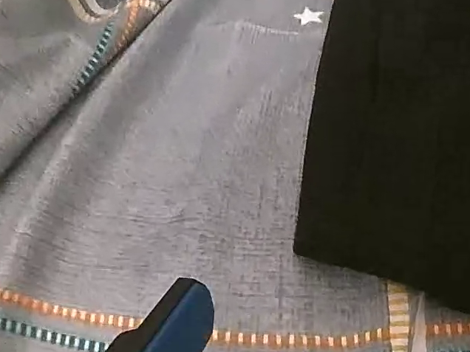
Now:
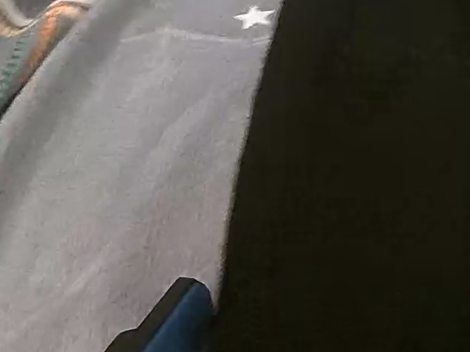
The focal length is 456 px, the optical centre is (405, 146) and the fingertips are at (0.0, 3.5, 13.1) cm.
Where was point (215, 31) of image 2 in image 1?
[278, 26]
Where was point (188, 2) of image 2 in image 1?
[250, 3]
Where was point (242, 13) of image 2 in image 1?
[299, 13]
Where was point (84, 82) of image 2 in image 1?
[171, 59]
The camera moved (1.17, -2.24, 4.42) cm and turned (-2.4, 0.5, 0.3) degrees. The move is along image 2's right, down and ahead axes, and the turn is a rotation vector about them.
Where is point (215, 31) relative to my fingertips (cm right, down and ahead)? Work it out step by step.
Match in image 1: (278, 26)
Lens distortion: too large to triangulate
Depth ≈ 17.0 cm
Right of the camera ≈ -7.7 cm
Down from the camera ≈ -4.7 cm
From the fingertips = (right, down, depth) - fingertips = (-7.7, -4.7, 17.0) - (0.0, 3.5, 13.1) = (-7.7, -8.2, 3.9) cm
Between the fingers? no
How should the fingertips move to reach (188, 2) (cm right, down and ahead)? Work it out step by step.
Match in image 1: (250, 3)
Lens distortion: too large to triangulate
Depth ≈ 17.9 cm
Right of the camera ≈ -9.7 cm
Down from the camera ≈ -6.4 cm
From the fingertips = (right, down, depth) - fingertips = (-9.7, -6.4, 17.9) - (0.0, 3.5, 13.1) = (-9.7, -9.9, 4.8) cm
Between the fingers? no
